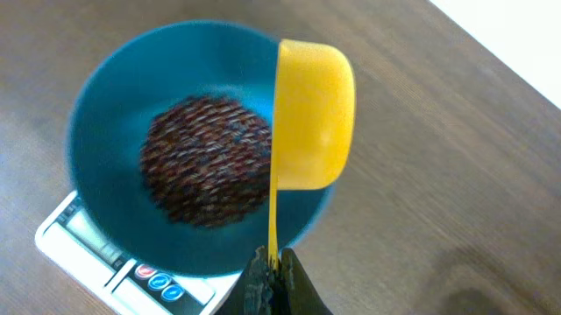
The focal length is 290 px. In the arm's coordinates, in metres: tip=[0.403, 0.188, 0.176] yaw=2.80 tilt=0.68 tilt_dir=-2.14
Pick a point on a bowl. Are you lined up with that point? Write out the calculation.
Bowl: at (195, 57)
Spot straight below the gripper: (248, 240)
Gap right in the image ≈ -0.045 m
Gap up in the image ≈ 0.137 m
Image right, in the arm's axes = (cos(yaw), sin(yaw)) = (cos(2.80), sin(2.80)) = (-0.942, 0.335)
Image up, in the arm's axes = (-sin(yaw), cos(yaw)) = (-0.335, -0.942)
Move = gap right · image right + gap up · image up = -0.045 · (-0.942, 0.335) + 0.137 · (-0.335, -0.942) = (-0.004, -0.144) m
Goal = tip + move = (0.403, 0.188) + (-0.004, -0.144) = (0.399, 0.044) m
Distance to move = √((-0.004)² + (-0.144)²) = 0.144 m
Lined up (within 0.02 m)? 0.144 ≥ 0.02, so no
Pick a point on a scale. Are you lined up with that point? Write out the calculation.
Scale: at (138, 290)
Spot straight below the gripper: (248, 240)
Gap right in the image ≈ -0.085 m
Gap up in the image ≈ -0.042 m
Image right, in the arm's axes = (cos(yaw), sin(yaw)) = (cos(2.80), sin(2.80)) = (-0.942, 0.335)
Image up, in the arm's axes = (-sin(yaw), cos(yaw)) = (-0.335, -0.942)
Move = gap right · image right + gap up · image up = -0.085 · (-0.942, 0.335) + (-0.042) · (-0.335, -0.942) = (0.094, 0.011) m
Goal = tip + move = (0.403, 0.188) + (0.094, 0.011) = (0.497, 0.199) m
Distance to move = √(0.094² + 0.011²) = 0.095 m
Lined up (within 0.02 m)? 0.095 ≥ 0.02, so no
